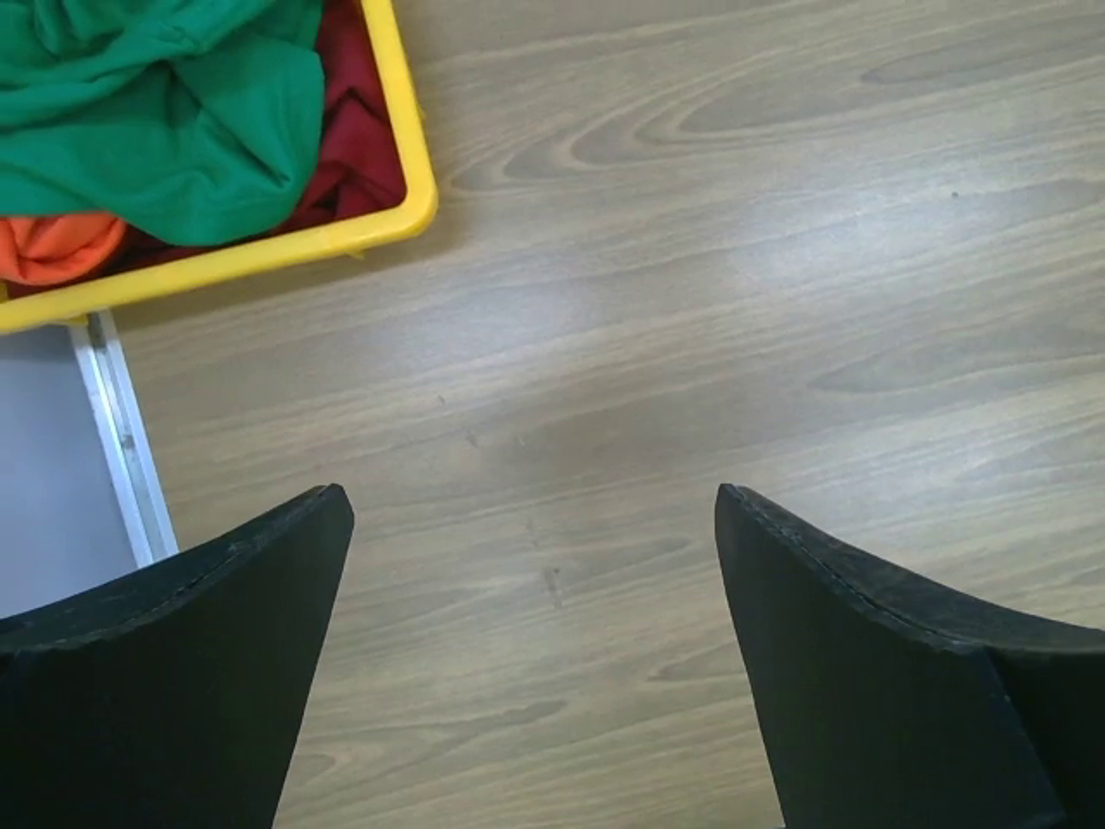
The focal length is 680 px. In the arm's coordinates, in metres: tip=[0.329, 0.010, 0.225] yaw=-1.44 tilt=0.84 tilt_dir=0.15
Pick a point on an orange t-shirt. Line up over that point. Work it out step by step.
Orange t-shirt: at (52, 242)
Going straight down, the gripper lands at: (556, 435)
Error right in the image: about -0.202 m
Error up in the image: about 0.085 m
Image right, in the arm's axes = (cos(yaw), sin(yaw)) = (cos(-1.44), sin(-1.44)) = (0.130, -0.991)
Image up, in the arm's axes = (-sin(yaw), cos(yaw)) = (0.991, 0.130)
Move = error right * image right + error up * image up = -0.202 * (0.130, -0.991) + 0.085 * (0.991, 0.130) = (0.058, 0.211) m
Goal = tip + move = (0.329, 0.010) + (0.058, 0.211) = (0.387, 0.221) m
Length of the move = sqrt(0.058^2 + 0.211^2) = 0.219 m
Lined up already (within 0.02 m)? 0.219 >= 0.02, so no
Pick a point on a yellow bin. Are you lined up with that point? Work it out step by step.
Yellow bin: at (261, 258)
Going straight down, the gripper lands at: (556, 435)
Error right in the image: about -0.125 m
Error up in the image: about 0.082 m
Image right, in the arm's axes = (cos(yaw), sin(yaw)) = (cos(-1.44), sin(-1.44)) = (0.130, -0.991)
Image up, in the arm's axes = (-sin(yaw), cos(yaw)) = (0.991, 0.130)
Move = error right * image right + error up * image up = -0.125 * (0.130, -0.991) + 0.082 * (0.991, 0.130) = (0.065, 0.135) m
Goal = tip + move = (0.329, 0.010) + (0.065, 0.135) = (0.394, 0.145) m
Length of the move = sqrt(0.065^2 + 0.135^2) = 0.150 m
Lined up (within 0.02 m)? 0.150 >= 0.02, so no
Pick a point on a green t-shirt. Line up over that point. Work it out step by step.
Green t-shirt: at (157, 104)
Going straight down, the gripper lands at: (556, 435)
Error right in the image: about -0.154 m
Error up in the image: about 0.137 m
Image right, in the arm's axes = (cos(yaw), sin(yaw)) = (cos(-1.44), sin(-1.44)) = (0.130, -0.991)
Image up, in the arm's axes = (-sin(yaw), cos(yaw)) = (0.991, 0.130)
Move = error right * image right + error up * image up = -0.154 * (0.130, -0.991) + 0.137 * (0.991, 0.130) = (0.116, 0.170) m
Goal = tip + move = (0.329, 0.010) + (0.116, 0.170) = (0.445, 0.180) m
Length of the move = sqrt(0.116^2 + 0.170^2) = 0.206 m
Lined up already (within 0.02 m)? 0.206 >= 0.02, so no
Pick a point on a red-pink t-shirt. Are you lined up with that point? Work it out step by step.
Red-pink t-shirt: at (354, 140)
Going straight down, the gripper lands at: (556, 435)
Error right in the image: about -0.085 m
Error up in the image: about 0.133 m
Image right, in the arm's axes = (cos(yaw), sin(yaw)) = (cos(-1.44), sin(-1.44)) = (0.130, -0.991)
Image up, in the arm's axes = (-sin(yaw), cos(yaw)) = (0.991, 0.130)
Move = error right * image right + error up * image up = -0.085 * (0.130, -0.991) + 0.133 * (0.991, 0.130) = (0.121, 0.102) m
Goal = tip + move = (0.329, 0.010) + (0.121, 0.102) = (0.450, 0.112) m
Length of the move = sqrt(0.121^2 + 0.102^2) = 0.158 m
Lined up (within 0.02 m)? 0.158 >= 0.02, so no
